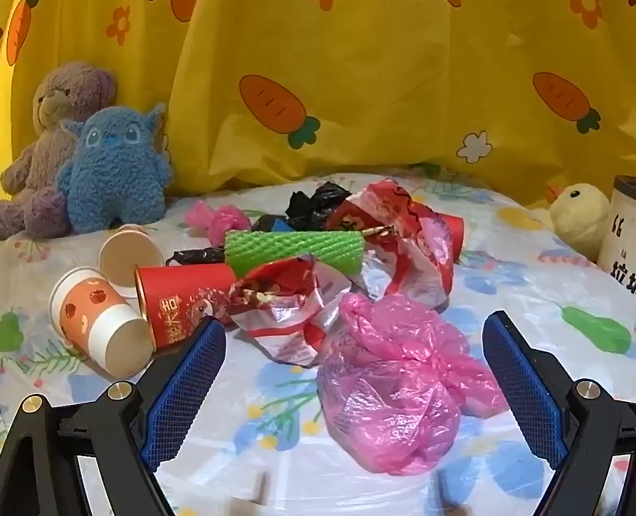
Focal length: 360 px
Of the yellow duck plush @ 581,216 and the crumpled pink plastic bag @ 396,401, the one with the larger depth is the yellow duck plush.
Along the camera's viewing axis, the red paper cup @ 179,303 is 25.4 cm out.
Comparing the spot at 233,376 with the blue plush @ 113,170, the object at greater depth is the blue plush @ 113,170.
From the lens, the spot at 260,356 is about 27.1 cm away.
